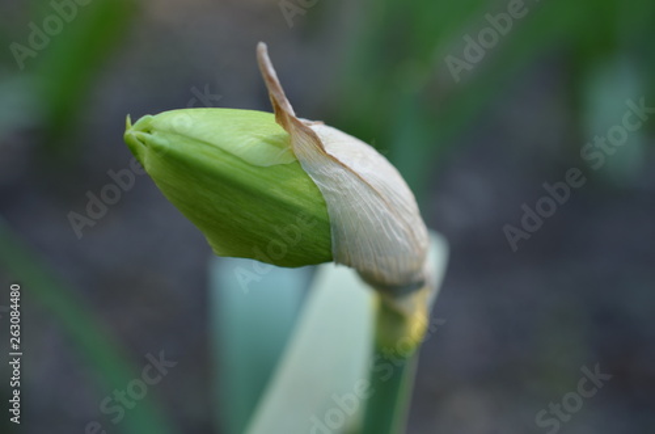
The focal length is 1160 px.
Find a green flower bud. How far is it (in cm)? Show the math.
Position in the image: (235, 182)
Edge pixels: (143, 117), (332, 253)
Span in pixels = √((332 - 143)² + (253 - 117)²) = 233 px
Actual span ≈ 3.2 cm
Depth = focal length × actual span / span in pixels = 1160 × 3.2 / 233 = 15.9 cm
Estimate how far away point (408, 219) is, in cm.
17.3
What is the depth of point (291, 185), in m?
0.160
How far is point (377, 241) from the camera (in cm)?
17.0
